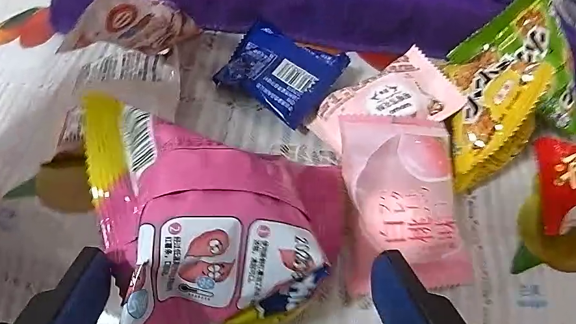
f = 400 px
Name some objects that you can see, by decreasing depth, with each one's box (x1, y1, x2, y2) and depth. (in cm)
clear plastic snack packet: [57, 47, 181, 155]; 22.2 cm
blue snack packet: [213, 21, 350, 129]; 19.9 cm
pink snack bag: [307, 46, 466, 154]; 18.5 cm
pink snack bag: [341, 116, 473, 296]; 15.7 cm
yellow snack packet: [448, 49, 553, 192]; 14.7 cm

